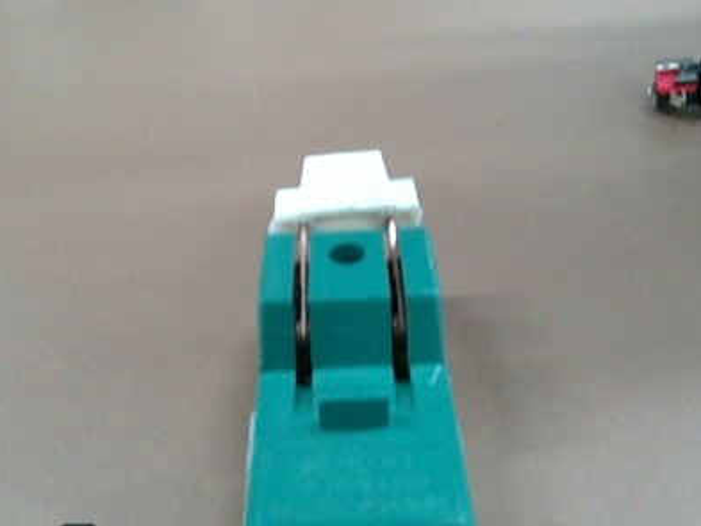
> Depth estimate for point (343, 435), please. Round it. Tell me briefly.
Around 14 cm.
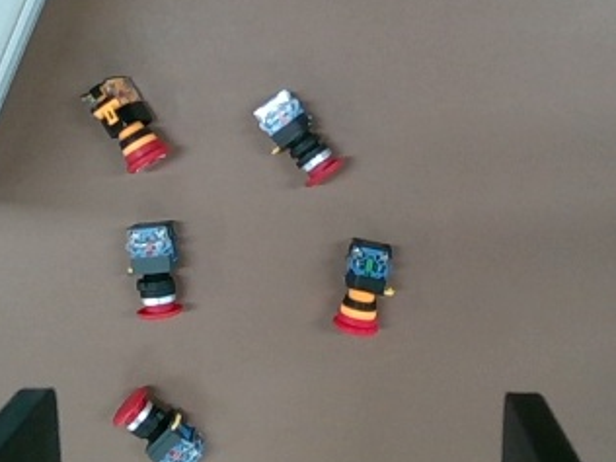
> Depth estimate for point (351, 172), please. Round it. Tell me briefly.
Around 64 cm.
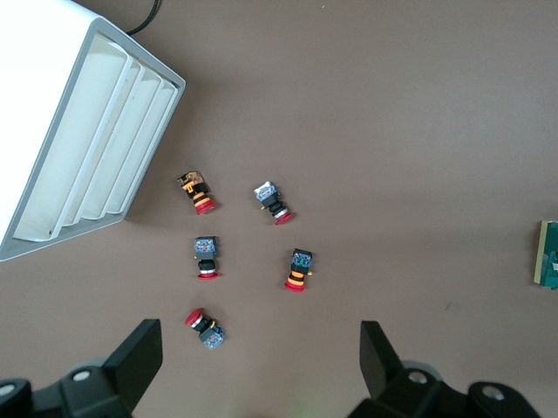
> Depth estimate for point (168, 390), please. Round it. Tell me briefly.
Around 70 cm.
